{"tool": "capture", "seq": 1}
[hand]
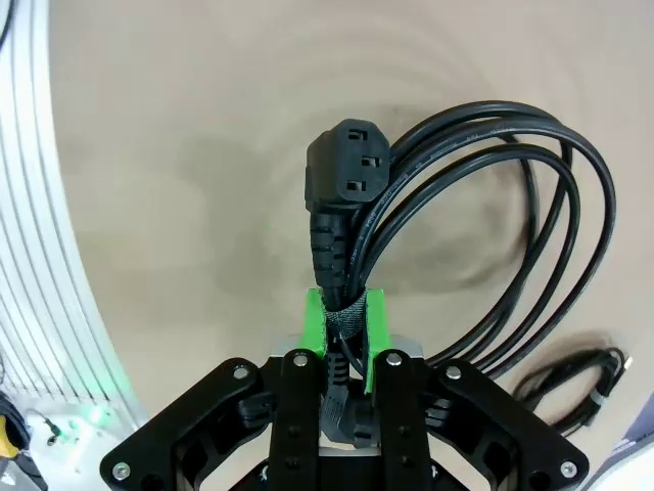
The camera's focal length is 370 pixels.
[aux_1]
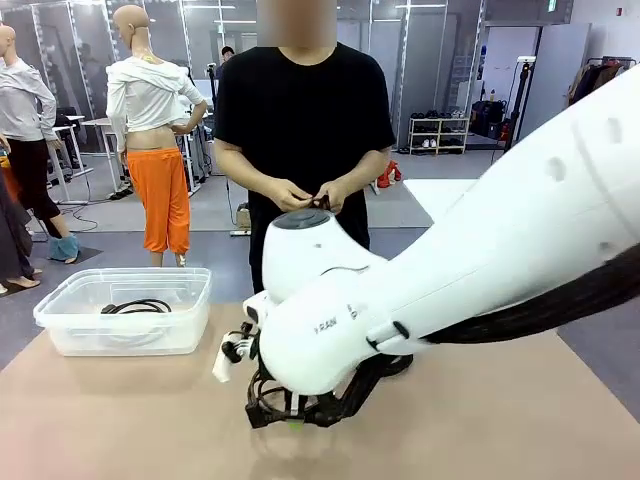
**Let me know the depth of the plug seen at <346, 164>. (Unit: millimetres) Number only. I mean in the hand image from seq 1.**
109

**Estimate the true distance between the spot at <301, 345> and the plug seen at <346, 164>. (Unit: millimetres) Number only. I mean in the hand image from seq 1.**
59

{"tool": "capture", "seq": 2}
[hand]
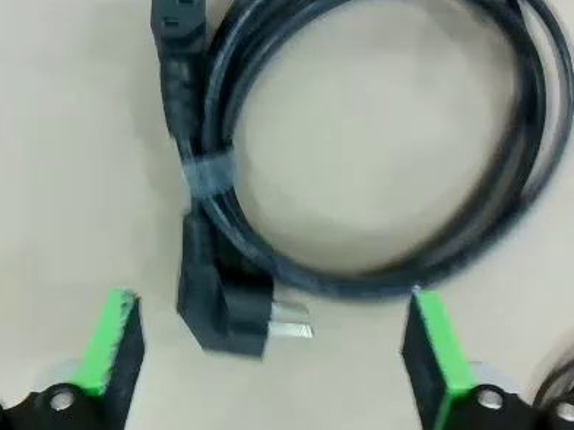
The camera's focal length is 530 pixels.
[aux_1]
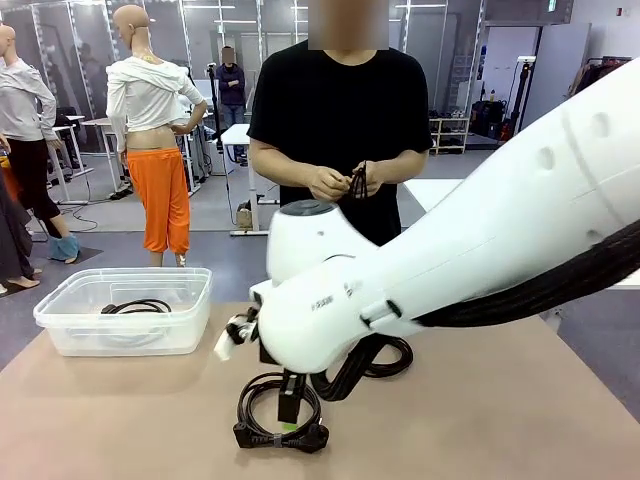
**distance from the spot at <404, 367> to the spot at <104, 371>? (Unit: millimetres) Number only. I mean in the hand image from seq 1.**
465

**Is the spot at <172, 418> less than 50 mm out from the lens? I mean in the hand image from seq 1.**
No

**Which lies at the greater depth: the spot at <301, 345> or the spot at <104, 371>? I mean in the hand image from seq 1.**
spot at <104, 371>

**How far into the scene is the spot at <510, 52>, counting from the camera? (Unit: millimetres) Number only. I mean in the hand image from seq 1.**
161

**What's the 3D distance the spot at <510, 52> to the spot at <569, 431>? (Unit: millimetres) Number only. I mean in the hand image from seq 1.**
371

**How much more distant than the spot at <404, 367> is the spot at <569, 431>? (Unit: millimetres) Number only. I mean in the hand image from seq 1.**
203

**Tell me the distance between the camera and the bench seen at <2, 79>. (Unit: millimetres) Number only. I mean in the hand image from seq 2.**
180

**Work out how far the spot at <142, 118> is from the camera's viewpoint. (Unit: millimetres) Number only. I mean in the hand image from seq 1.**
163

